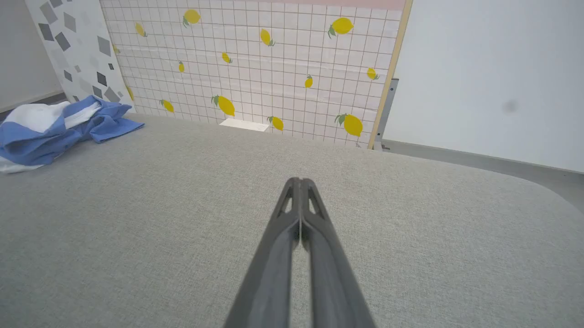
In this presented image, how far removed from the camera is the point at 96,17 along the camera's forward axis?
38.57 inches

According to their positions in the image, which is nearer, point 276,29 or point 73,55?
point 276,29

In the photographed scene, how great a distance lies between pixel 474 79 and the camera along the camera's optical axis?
0.872m

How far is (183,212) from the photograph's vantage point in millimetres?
287

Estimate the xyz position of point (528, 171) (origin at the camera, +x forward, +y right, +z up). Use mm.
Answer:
(993, 1092, -39)

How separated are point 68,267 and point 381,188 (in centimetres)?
39.8

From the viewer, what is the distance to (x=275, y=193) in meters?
0.320

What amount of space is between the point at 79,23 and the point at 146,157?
3.911ft

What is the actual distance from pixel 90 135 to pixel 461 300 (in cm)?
63.3

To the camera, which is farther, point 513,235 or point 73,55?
point 73,55

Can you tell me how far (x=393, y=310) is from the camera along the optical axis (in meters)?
0.202

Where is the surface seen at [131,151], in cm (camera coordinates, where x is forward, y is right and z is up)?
(40.2, -29.1, 2.2)

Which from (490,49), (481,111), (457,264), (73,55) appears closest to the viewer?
(457,264)

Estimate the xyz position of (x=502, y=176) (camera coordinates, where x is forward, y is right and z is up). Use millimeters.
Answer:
(408, 393, -26)

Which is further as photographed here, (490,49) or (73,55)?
(73,55)

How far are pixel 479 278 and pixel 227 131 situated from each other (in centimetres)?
48.0

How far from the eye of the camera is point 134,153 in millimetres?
394

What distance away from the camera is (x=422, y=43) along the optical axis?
85.7 centimetres

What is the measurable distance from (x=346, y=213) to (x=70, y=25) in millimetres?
1561

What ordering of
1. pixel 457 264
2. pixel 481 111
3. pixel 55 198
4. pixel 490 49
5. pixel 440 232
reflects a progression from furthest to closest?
1. pixel 481 111
2. pixel 490 49
3. pixel 55 198
4. pixel 440 232
5. pixel 457 264

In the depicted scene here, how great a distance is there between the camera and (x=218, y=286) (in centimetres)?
21.6

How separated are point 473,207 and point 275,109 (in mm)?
817

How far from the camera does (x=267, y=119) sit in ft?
3.417
